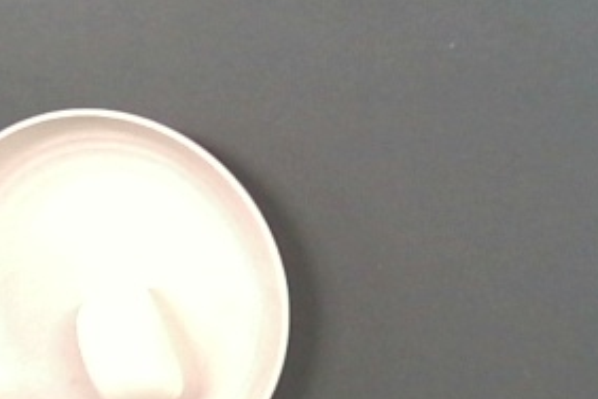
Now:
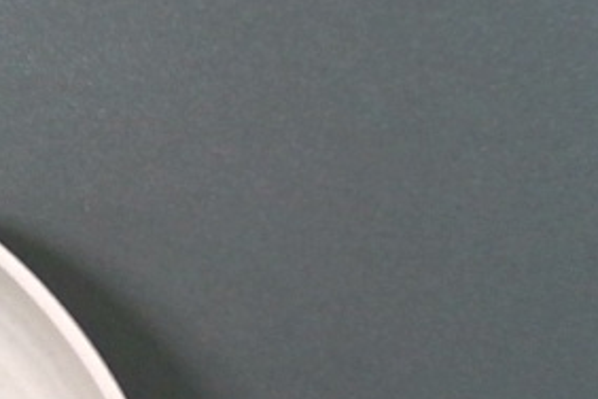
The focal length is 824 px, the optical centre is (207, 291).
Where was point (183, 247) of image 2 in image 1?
[258, 140]
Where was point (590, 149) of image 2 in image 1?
[426, 95]
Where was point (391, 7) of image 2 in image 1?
[345, 34]
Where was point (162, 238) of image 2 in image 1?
[249, 136]
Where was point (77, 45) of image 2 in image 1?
[208, 50]
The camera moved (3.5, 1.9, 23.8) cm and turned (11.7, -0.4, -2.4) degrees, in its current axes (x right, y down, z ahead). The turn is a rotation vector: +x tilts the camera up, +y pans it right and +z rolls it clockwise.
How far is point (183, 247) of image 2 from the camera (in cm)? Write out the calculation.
In image 1: (258, 140)
Lens distortion: small
Without the rotation = (258, 140) rotated by (-11.7, 0.4, 2.4) degrees = (266, 312)
Disparity in x = 266 - 183 = 83 px
Pixels from centre = 266 - 207 = 59 px
Depth = (focal length * move right - pixels from centre * move ahead) / disparity = (824 * 3.5 - 59 * 23.8) / 83 = (2884 - 1404.2) / 83 = 1479.8 / 83 = 17.8 cm
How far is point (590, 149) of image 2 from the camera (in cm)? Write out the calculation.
In image 1: (426, 95)
Lens distortion: small
Without the rotation = (426, 95) rotated by (-11.7, 0.4, 2.4) degrees = (431, 276)
Disparity in x = 431 - 590 = -159 px
Pixels from centre = 431 - 207 = 224 px
Depth = (focal length * move right - pixels from centre * move ahead) / disparity = (824 * 3.5 - 224 * 23.8) / (-159) = (2884 - 5331.2) / (-159) = -2447.2 / (-159) = 15.4 cm
